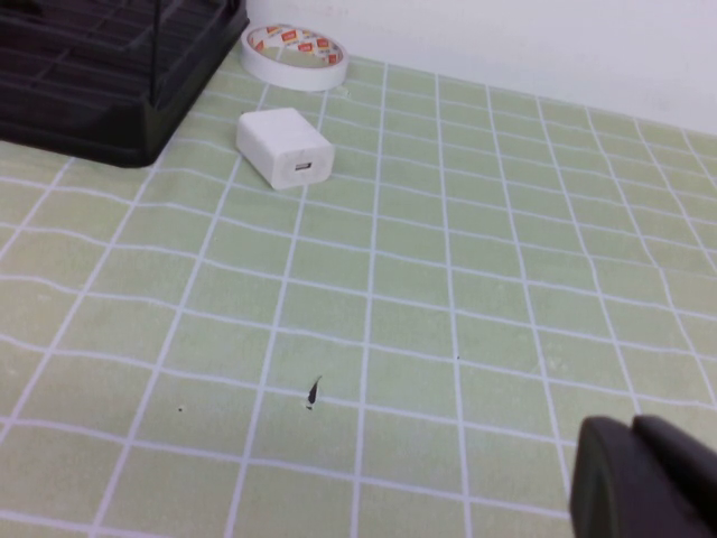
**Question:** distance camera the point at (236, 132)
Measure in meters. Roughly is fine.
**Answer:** about 0.47 m

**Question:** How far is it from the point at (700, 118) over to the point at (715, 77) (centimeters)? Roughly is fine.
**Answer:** about 4 cm

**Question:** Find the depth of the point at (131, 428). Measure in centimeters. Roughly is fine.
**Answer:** about 29 cm

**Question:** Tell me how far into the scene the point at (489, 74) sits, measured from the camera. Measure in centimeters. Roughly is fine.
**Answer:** about 68 cm

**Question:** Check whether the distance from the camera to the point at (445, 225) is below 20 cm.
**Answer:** no

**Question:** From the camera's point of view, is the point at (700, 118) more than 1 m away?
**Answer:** no

